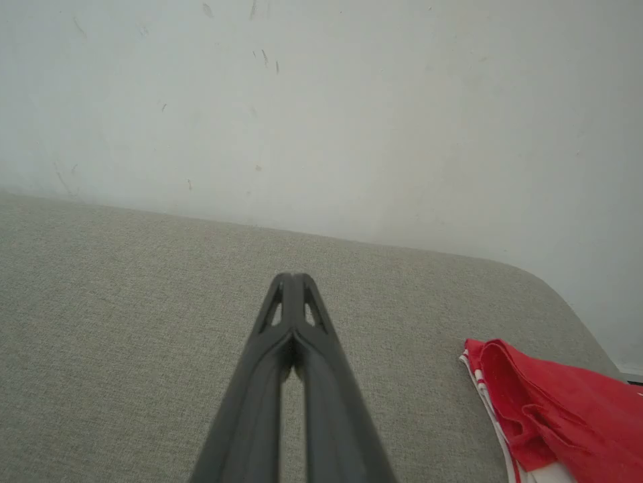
Operator: Tell me the distance from the camera to the garment at x=577, y=416. Round it.
Robot: 8 in
Operator: how far away is the spot at pixel x=488, y=317 from the camera in this shot
Round it.
Robot: 14 in
Operator: Quick check: how far is the spot at pixel x=105, y=462 from the garment at x=577, y=416? Round it.
Robot: 12 in
Operator: Is the spot at pixel x=595, y=387 or is the spot at pixel x=517, y=94 the farther one from the camera?
Robot: the spot at pixel x=517, y=94
